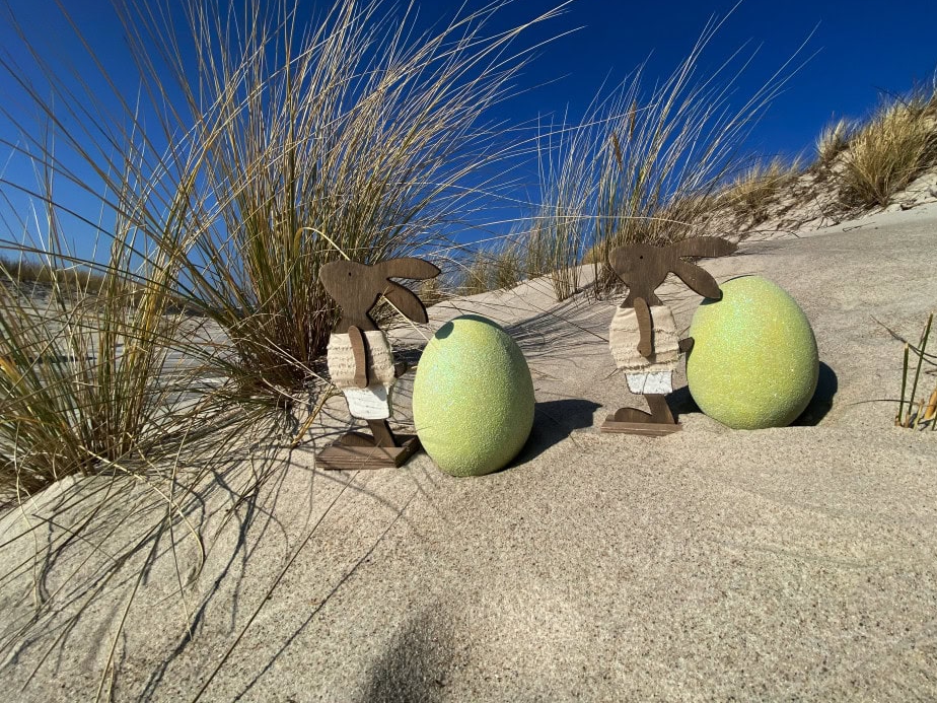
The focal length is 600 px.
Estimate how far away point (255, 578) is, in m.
0.437
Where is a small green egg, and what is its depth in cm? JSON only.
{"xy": [751, 356], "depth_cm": 51.2}
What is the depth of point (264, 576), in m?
0.438
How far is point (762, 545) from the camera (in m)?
0.388
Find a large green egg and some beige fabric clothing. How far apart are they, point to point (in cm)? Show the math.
Large green egg: at (473, 397), depth ≈ 50.0 cm
Beige fabric clothing: at (632, 341), depth ≈ 56.0 cm
Gap in the image plane ≈ 15.0 cm
Depth gap = 56.0 - 50.0 = 6.0 cm
Distance = √(gap in the image plane² + depth gap²) = √(15.0² + 6.0²) = 16.2 cm
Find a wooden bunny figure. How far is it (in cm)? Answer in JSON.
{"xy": [369, 357], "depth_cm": 54.2}
